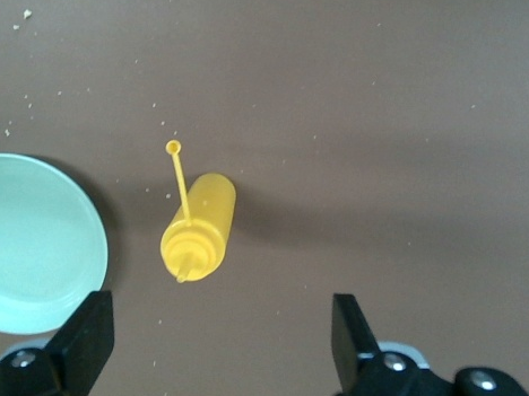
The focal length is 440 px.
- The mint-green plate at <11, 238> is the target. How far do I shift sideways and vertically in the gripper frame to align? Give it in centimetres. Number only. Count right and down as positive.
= (-24.8, 7.1)
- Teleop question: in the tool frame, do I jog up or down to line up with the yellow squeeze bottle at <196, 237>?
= down
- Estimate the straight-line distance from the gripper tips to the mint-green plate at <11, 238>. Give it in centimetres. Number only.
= 39.6
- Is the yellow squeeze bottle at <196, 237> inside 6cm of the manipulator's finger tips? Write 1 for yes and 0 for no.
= 0
